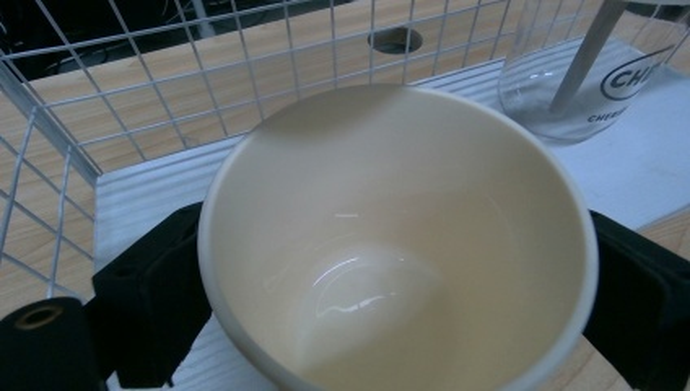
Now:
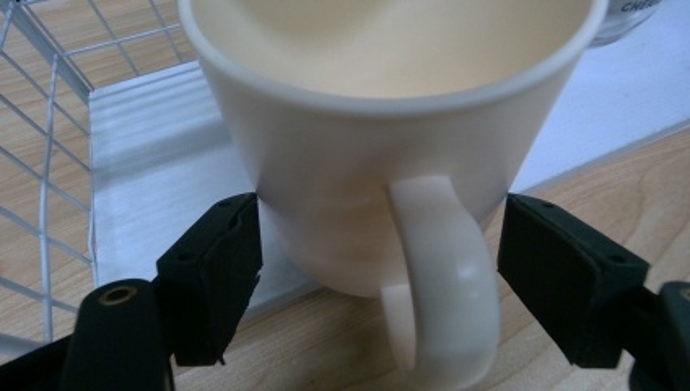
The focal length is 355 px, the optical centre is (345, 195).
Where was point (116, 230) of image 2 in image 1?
hidden
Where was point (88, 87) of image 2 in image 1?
[97, 171]
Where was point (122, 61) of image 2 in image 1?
[130, 139]
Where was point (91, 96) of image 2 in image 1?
[99, 181]
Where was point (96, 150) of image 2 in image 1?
[101, 239]
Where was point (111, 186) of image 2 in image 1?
hidden
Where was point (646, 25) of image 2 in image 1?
[613, 124]
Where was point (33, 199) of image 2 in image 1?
[35, 283]
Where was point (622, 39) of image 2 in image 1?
[592, 138]
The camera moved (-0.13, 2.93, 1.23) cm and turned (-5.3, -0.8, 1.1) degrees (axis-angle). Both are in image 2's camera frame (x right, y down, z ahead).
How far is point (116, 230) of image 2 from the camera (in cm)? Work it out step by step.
In image 1: hidden, so can't triangulate
Depth ~ 14.6 cm
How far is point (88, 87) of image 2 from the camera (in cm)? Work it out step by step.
In image 1: (97, 171)
Lens distortion: small
Without the rotation = (97, 171) rotated by (5.3, 0.8, -1.1) degrees = (101, 143)
Disparity in y = 143 - 87 = 56 px
Pixels from centre = 143 - 195 = -52 px
Depth = (focal length * move down - pixels from centre * move ahead) / disparity = (355 * 2.93 - (-52) * 1.23) / 56 = (1040.15 - (-63.96)) / 56 = 1104.11 / 56 = 19.7 cm
